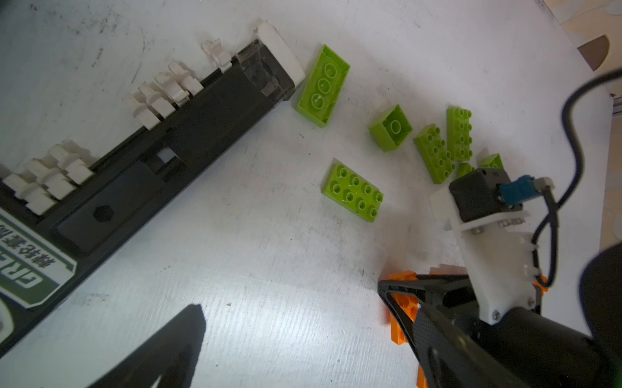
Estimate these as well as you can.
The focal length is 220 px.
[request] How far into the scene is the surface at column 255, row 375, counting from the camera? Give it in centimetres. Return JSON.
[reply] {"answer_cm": 18.3}
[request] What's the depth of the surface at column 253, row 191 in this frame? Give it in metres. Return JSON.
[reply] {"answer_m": 0.184}
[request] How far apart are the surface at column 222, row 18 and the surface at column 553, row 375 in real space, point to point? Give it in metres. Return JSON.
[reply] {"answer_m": 0.312}
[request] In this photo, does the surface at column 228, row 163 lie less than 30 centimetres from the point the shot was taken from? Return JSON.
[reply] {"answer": true}
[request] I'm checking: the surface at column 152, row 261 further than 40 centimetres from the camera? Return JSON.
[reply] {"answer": false}
